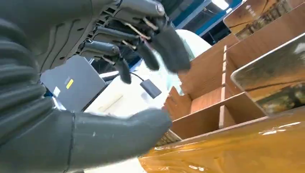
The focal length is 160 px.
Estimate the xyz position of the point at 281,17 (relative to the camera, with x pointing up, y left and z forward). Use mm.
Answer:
(71, -126, 154)

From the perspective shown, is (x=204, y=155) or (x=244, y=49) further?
(x=244, y=49)

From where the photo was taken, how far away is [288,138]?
79 mm

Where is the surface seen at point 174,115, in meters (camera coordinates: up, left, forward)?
(-0.038, -0.026, 0.220)

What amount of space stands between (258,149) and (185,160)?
0.053 m

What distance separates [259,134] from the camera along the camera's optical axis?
0.283 ft

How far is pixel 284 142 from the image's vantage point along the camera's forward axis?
0.081 metres

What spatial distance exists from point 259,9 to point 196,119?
133 mm

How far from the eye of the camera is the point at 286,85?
7.1 centimetres

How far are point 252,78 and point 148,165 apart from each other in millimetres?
117

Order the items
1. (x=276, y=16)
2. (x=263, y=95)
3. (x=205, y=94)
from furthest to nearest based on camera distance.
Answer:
(x=205, y=94), (x=276, y=16), (x=263, y=95)

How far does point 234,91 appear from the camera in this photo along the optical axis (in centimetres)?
15.1

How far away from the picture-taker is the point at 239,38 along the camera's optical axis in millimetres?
182

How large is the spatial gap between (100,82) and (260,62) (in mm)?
538

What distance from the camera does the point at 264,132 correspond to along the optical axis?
0.085 meters

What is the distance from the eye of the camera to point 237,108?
123 millimetres

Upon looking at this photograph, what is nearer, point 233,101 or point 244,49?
point 233,101
